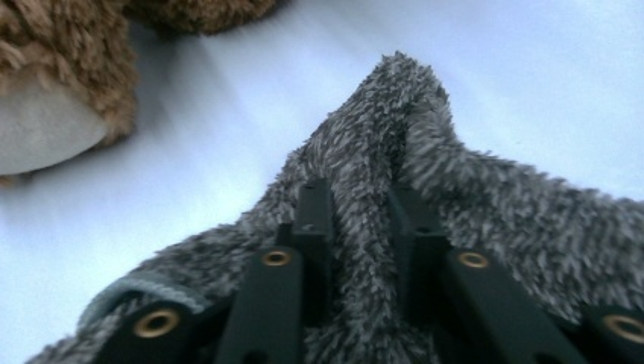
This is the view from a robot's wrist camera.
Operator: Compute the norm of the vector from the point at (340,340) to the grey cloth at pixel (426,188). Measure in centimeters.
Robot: 4.7 cm.
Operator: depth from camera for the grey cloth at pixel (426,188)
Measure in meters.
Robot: 0.095 m.
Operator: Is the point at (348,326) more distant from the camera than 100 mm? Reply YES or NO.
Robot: NO.
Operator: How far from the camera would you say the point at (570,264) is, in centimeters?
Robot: 8.5 cm.
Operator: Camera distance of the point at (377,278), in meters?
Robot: 0.079 m.
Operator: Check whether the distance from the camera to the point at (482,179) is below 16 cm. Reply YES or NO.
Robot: YES.
